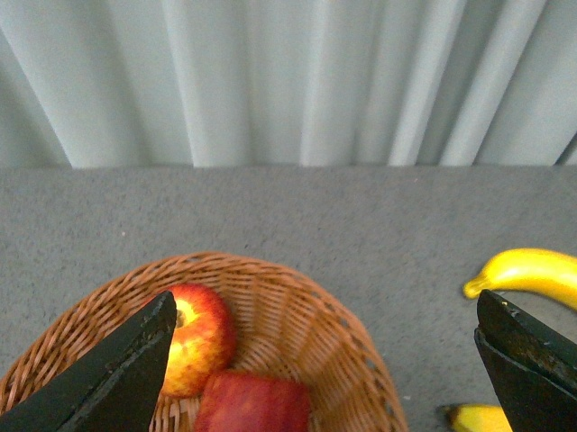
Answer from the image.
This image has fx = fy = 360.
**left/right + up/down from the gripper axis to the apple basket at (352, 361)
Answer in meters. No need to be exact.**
Right by 0.03 m; down by 0.12 m.

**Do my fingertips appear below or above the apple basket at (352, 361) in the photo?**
Above.

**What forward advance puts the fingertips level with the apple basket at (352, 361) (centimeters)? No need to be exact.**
7 cm.

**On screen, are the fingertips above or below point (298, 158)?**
Below.

